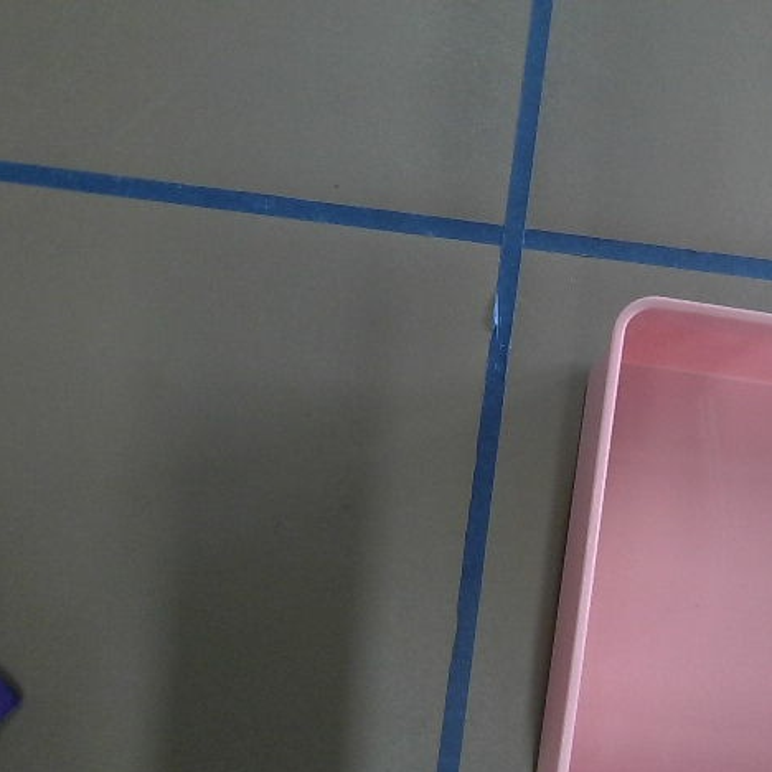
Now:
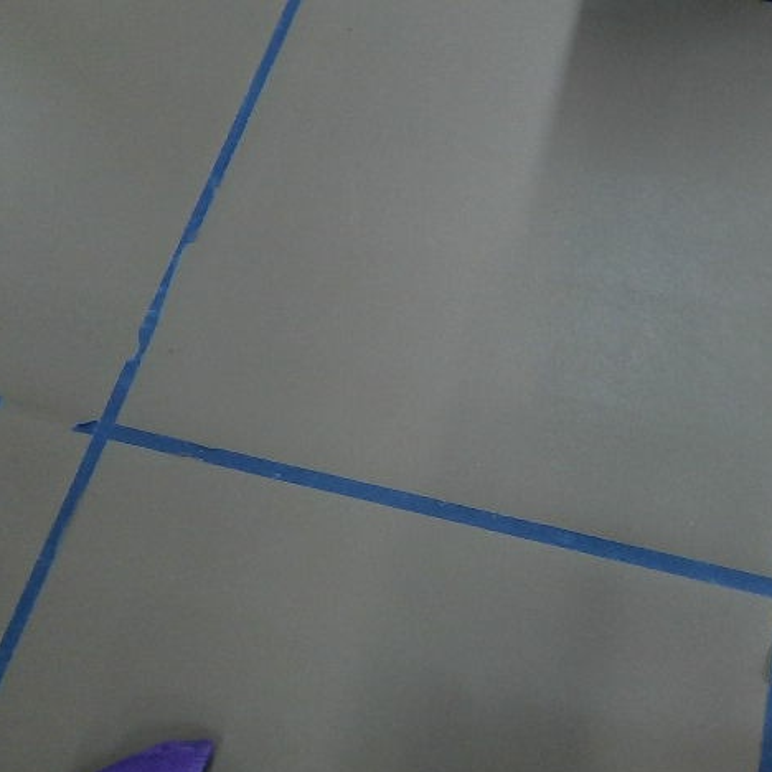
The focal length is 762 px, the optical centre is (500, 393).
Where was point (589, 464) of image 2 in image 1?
[287, 117]
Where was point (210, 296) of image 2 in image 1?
out of view
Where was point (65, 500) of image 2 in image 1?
out of view
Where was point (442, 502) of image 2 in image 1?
[119, 176]
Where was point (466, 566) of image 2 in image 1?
[154, 245]
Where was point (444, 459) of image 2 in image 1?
[115, 126]
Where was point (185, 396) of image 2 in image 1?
out of view
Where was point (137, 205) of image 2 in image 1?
out of view
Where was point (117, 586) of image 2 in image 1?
out of view
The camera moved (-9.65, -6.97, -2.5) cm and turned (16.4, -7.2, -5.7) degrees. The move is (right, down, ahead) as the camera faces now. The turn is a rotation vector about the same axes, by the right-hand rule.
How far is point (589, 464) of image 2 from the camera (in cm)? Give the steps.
In image 1: (287, 117)
Lens distortion: small
Corrected for the turn = (287, 117) rotated by (-16.4, 7.2, 5.7) degrees = (413, 337)
Disparity in x = 413 - 589 = -176 px
Pixels from centre = 413 - 500 = -87 px
Depth = (focal length * move right - pixels from centre * move ahead) / disparity = (762 * (-9.65) - (-87) * (-2.5)) / (-176) = (-7353.3 - 217.5) / (-176) = -7570.8 / (-176) = 43.0 cm
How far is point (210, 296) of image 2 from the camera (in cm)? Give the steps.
In image 1: out of view, so can't triangulate
Depth by eye ≈ 48.1 cm
